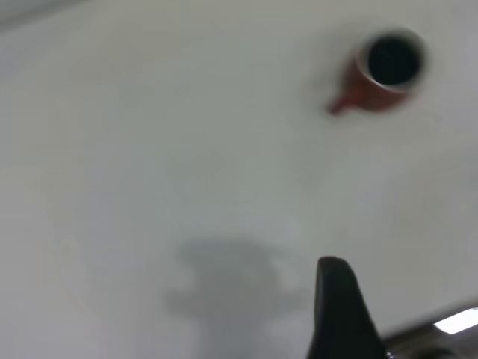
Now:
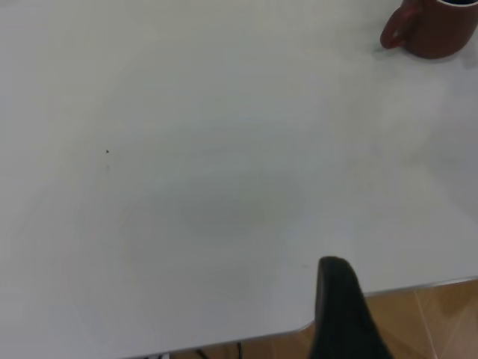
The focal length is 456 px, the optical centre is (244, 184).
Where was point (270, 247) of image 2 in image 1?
[255, 333]
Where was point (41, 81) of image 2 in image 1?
[4, 211]
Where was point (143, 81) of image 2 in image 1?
[102, 191]
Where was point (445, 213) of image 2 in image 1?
[394, 270]
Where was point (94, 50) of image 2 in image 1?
[43, 165]
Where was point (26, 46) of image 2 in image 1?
out of view
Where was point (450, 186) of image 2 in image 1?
[396, 243]
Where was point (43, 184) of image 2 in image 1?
[45, 317]
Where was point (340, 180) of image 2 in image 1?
[303, 257]
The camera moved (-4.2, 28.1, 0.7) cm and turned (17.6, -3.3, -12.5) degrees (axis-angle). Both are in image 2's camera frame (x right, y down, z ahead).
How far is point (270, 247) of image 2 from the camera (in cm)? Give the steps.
In image 1: (255, 333)
Lens distortion: small
Corrected for the turn = (255, 333) rotated by (-17.6, 3.3, 12.5) degrees = (230, 512)
Disparity in y = 512 − 247 = 265 px
Pixels from centre = 512 − 184 = 328 px
Depth = (focal length × move down − pixels from centre × move ahead) / disparity = (456 × 28.1 − 328 × 0.7) / 265 = (12813.6 − 229.6) / 265 = 12584 / 265 = 47.5 cm
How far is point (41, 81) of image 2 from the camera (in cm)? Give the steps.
In image 1: (4, 211)
Lens distortion: small
Corrected for the turn = (4, 211) rotated by (-17.6, 3.3, 12.5) degrees = (10, 302)
Disparity in y = 302 − 81 = 221 px
Pixels from centre = 302 − 184 = 118 px
Depth = (focal length × move down − pixels from centre × move ahead) / disparity = (456 × 28.1 − 118 × 0.7) / 221 = (12813.6 − 82.6) / 221 = 12731 / 221 = 57.6 cm
